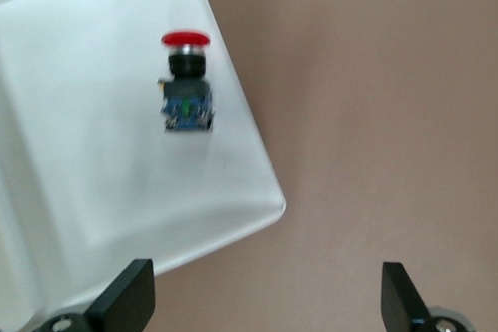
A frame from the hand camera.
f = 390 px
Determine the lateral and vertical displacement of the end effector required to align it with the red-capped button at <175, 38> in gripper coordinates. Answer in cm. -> 8.3 cm left; 11.4 cm up
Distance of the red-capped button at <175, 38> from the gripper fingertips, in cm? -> around 20.9 cm
